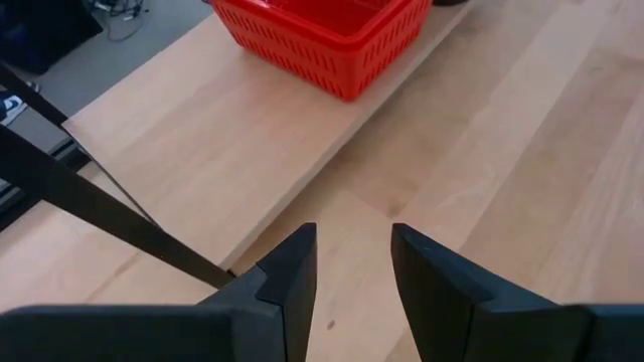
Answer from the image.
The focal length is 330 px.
Looking down the gripper's axis, the fingertips are behind the red basket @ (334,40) by 10.8 cm.
Laterally, the red basket lies away from the gripper tips by 0.5 cm left.
Relative to where the jaws point in the wrist view, the red basket is 6.9 cm up.
